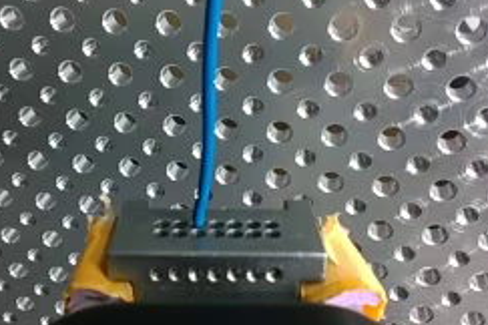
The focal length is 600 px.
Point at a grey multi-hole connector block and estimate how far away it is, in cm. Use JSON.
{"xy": [244, 259], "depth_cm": 11.2}
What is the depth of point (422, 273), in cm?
24.3
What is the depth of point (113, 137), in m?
0.239
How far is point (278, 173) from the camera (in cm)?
23.7
